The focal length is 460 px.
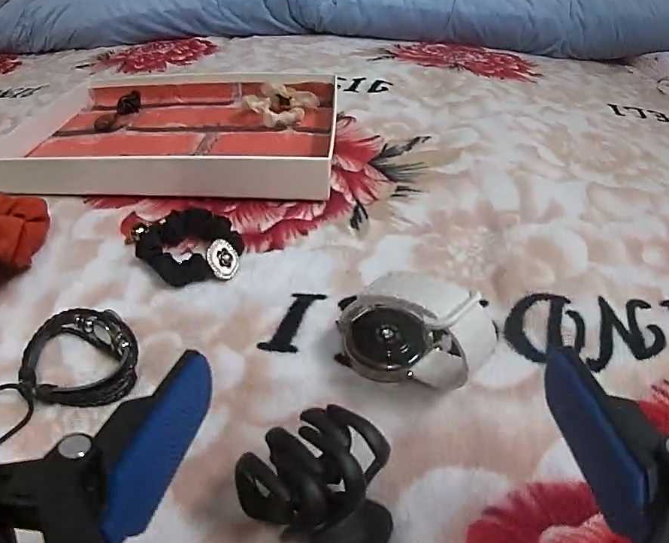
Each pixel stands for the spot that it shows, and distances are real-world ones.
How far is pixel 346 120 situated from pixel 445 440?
0.38m

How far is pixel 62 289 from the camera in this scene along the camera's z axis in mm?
255

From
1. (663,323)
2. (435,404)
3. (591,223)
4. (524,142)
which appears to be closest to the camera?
(435,404)

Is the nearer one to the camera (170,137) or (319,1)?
(170,137)

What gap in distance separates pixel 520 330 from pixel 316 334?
0.346 feet

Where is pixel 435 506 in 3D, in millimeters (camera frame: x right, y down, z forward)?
(35, 87, 152)

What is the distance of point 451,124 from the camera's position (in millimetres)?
464

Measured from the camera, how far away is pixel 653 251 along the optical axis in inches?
10.94

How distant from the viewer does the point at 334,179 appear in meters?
0.38

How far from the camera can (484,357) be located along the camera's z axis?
6.99 inches

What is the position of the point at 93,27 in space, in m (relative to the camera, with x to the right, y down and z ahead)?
(-0.577, -0.543, 0.862)

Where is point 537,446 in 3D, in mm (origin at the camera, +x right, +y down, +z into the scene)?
(82, 75, 170)

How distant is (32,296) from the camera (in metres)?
0.25

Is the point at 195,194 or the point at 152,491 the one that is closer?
the point at 152,491

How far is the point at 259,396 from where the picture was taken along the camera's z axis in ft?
0.66

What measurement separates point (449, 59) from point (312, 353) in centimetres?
65.7

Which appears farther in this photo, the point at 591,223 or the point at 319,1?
the point at 319,1

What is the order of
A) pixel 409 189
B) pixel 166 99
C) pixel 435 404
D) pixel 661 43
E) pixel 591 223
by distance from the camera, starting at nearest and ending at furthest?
pixel 435 404
pixel 591 223
pixel 409 189
pixel 166 99
pixel 661 43

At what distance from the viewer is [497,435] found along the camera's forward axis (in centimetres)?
17.8

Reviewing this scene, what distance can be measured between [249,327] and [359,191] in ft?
0.55

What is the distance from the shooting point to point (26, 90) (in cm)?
64.1

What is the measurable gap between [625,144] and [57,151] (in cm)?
62.3

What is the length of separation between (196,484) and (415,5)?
90.1 cm
